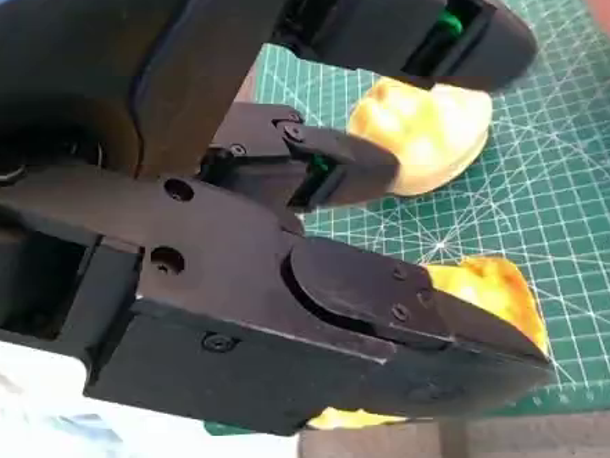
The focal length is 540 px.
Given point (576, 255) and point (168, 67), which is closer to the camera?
point (168, 67)

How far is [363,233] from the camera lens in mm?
306

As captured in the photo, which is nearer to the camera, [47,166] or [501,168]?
[47,166]

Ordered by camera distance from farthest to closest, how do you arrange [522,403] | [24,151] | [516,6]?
[516,6]
[522,403]
[24,151]

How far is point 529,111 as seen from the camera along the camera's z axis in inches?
12.24

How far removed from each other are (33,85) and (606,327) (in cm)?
24.0

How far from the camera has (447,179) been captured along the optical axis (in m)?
0.297

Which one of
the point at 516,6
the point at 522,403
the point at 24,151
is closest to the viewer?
the point at 24,151

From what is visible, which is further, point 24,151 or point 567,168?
point 567,168

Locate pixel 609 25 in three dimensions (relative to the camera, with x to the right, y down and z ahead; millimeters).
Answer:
(143, -95, 256)

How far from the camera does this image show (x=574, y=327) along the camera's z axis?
0.774 ft

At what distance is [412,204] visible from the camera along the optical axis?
30.5 centimetres

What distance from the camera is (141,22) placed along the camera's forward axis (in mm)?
60

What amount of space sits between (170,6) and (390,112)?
0.784 ft

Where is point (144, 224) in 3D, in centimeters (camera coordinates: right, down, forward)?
(-1.9, -0.1, 6.5)

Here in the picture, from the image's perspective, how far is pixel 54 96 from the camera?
0.059m

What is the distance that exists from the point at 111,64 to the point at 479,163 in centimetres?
27.1

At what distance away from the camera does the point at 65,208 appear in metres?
0.059

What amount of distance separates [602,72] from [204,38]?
1.004 feet

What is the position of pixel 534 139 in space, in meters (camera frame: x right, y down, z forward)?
(0.125, -0.049, 0.298)

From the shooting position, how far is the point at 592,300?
0.786ft
